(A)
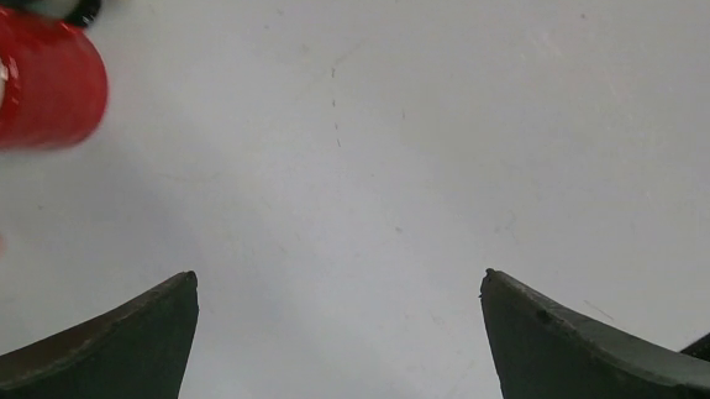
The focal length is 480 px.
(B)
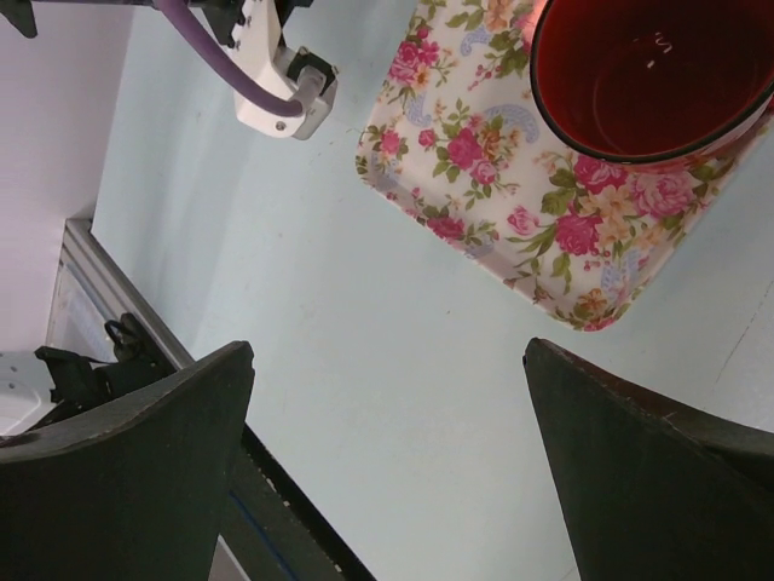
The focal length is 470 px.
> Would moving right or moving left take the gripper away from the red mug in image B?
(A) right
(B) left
B
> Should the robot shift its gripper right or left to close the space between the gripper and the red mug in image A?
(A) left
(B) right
A
